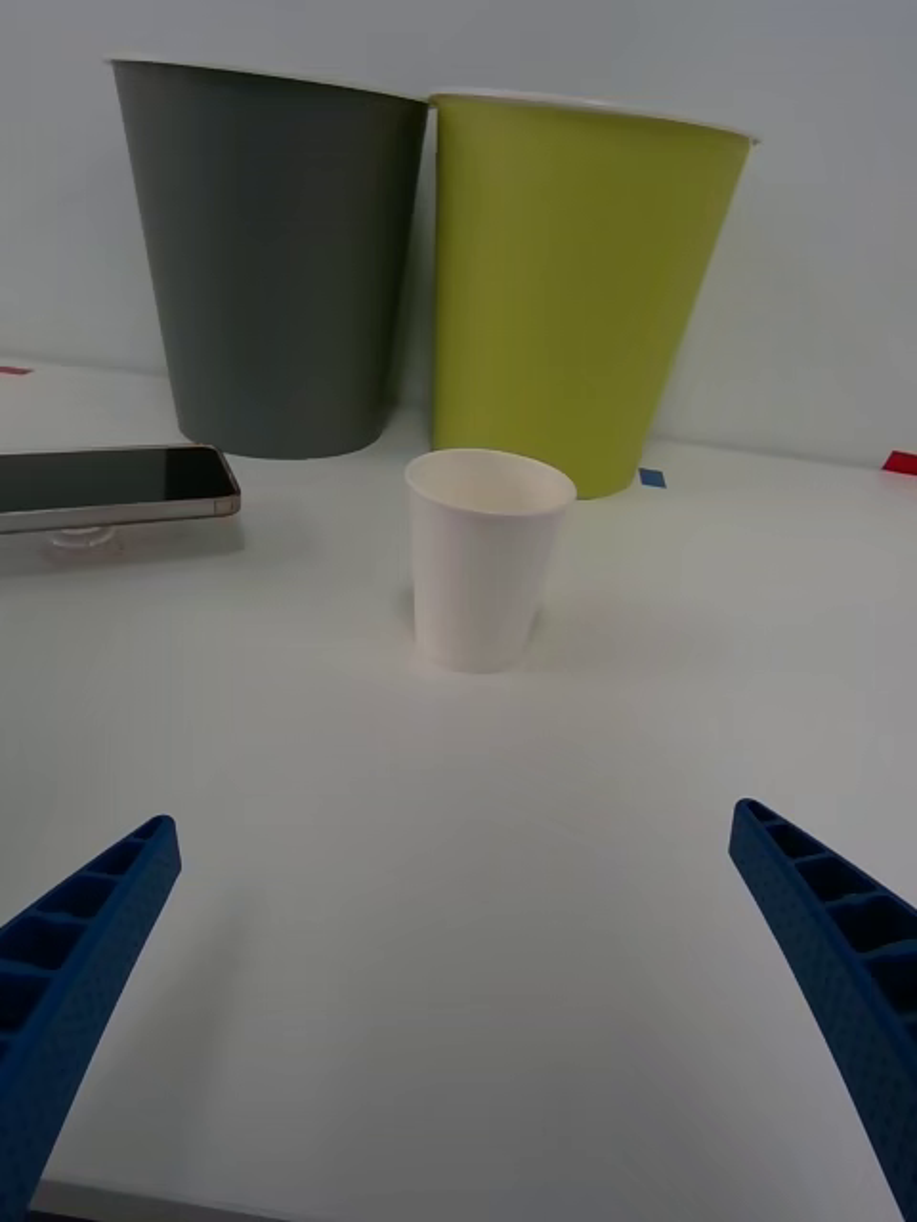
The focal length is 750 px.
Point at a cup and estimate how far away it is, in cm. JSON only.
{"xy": [486, 558], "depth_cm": 29.5}
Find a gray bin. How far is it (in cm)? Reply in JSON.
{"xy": [277, 266], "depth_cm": 45.9}
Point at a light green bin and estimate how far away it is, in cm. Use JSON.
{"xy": [574, 287], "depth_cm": 44.1}
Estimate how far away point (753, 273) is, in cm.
58.7
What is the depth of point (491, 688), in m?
0.329
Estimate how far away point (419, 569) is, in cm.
32.0
